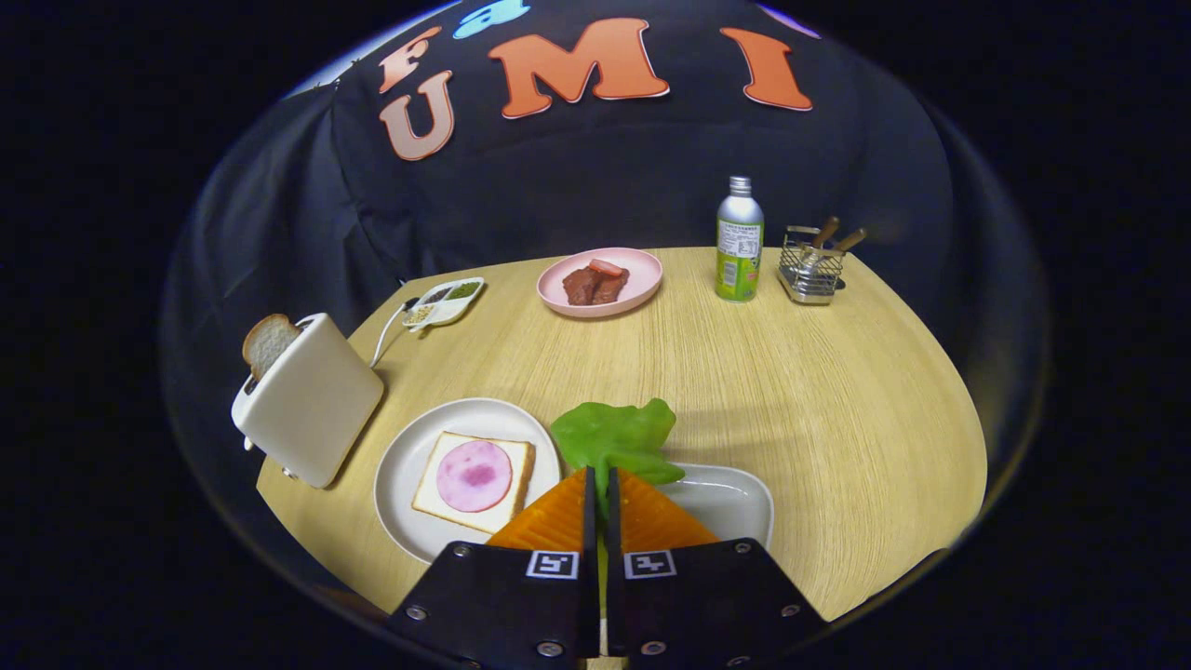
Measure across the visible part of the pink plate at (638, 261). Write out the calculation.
True span ≈ 21.1 cm
Opposite edges: (539, 293), (662, 271)
Span in the image = √((662 − 539)² + (293 − 271)²) = 125 px
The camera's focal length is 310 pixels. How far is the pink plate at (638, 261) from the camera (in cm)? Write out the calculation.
Distance = focal length × true span / span in the image = 310 × 21.1 / 125 = 52.3 cm
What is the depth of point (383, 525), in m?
0.173
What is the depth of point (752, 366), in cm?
31.7
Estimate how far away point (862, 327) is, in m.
0.324
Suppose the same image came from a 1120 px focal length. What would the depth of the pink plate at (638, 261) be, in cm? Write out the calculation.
Distance = focal length × true span / span in the image = 1120 × 21.1 / 125 = 189.1 cm
